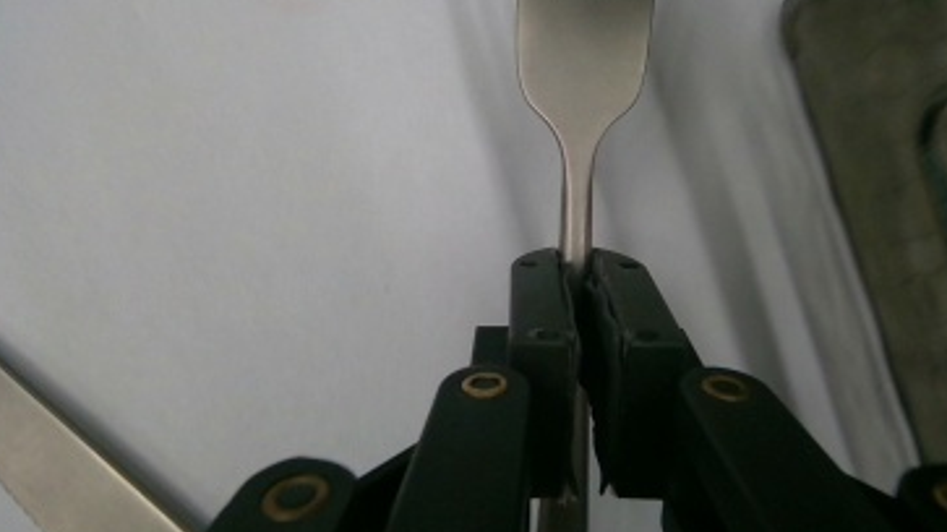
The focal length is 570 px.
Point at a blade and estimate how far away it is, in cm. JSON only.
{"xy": [95, 515], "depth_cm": 12.1}
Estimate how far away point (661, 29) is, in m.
0.126
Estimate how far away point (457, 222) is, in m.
0.125
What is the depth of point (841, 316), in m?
0.129
